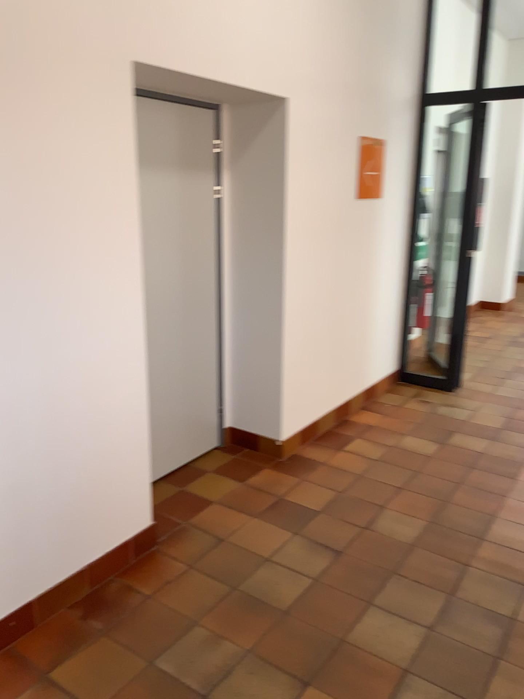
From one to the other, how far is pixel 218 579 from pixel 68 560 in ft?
2.07

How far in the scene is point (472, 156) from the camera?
455 cm

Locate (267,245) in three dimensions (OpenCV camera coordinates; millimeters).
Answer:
(38, -560, 3377)

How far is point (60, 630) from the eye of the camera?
2184 millimetres

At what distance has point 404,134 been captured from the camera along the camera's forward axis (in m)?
4.44

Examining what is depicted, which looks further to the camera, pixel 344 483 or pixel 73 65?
pixel 344 483

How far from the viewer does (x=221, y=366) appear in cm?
374

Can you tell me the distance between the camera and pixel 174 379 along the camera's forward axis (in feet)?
11.0

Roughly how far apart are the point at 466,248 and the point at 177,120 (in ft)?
8.91

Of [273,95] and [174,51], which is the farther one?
[273,95]

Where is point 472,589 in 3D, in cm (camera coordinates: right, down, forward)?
(89, 104, 244)

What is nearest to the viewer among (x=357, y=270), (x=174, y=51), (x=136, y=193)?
(x=174, y=51)

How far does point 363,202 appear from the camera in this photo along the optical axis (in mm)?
4051

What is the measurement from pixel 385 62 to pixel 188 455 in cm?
298

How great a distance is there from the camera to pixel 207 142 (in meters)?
3.28

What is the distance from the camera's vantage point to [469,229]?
4.68 meters

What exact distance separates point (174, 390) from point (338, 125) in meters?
1.92

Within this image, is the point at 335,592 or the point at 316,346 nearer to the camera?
the point at 335,592

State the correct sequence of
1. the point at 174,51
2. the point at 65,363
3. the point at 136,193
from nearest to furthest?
the point at 65,363, the point at 174,51, the point at 136,193

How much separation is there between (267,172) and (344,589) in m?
2.19

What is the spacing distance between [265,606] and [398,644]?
1.74 ft

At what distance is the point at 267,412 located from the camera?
365 cm

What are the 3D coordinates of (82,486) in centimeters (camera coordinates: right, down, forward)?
(-72, 58, 233)
